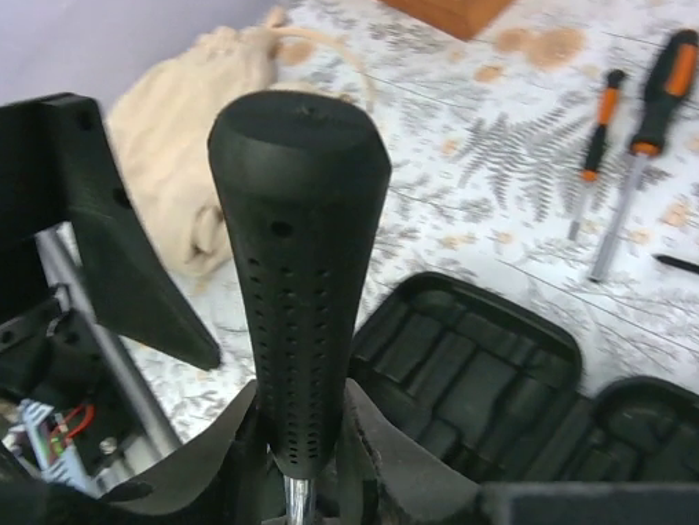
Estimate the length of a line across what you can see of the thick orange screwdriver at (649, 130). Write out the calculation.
Actual size: about 18.8 cm
Endpoints: (589, 277), (691, 30)
Apparent size = sqrt((691 - 589)^2 + (277 - 30)^2) = 267 px
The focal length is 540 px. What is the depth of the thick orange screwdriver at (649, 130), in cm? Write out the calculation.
Depth = focal length * actual size / apparent size = 540 * 18.8 / 267 = 38.0 cm
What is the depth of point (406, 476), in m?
0.078
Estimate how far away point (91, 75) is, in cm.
66.3
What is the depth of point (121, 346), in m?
0.547
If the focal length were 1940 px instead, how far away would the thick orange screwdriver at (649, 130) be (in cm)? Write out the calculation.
Depth = focal length * actual size / apparent size = 1940 * 18.8 / 267 = 136.6 cm
